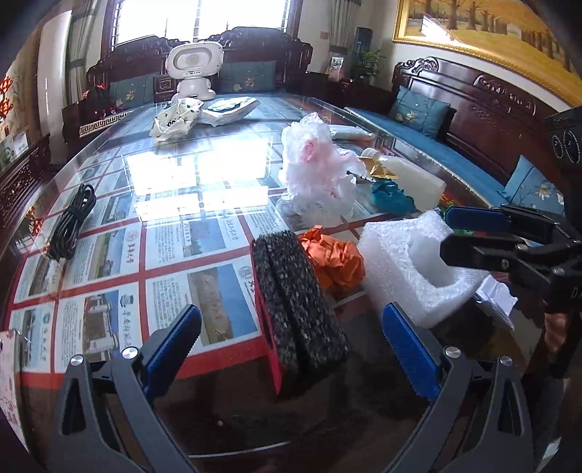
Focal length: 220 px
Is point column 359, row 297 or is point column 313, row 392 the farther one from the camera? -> point column 359, row 297
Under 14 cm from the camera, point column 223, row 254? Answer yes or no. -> no
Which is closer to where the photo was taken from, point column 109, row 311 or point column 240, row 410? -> point column 240, row 410
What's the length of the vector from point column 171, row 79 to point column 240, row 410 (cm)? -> around 177.3 cm
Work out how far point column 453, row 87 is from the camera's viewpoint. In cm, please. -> around 100.7 cm
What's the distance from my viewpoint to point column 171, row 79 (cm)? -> around 108.0 cm
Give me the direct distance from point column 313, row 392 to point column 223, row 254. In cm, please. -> around 13.2 cm
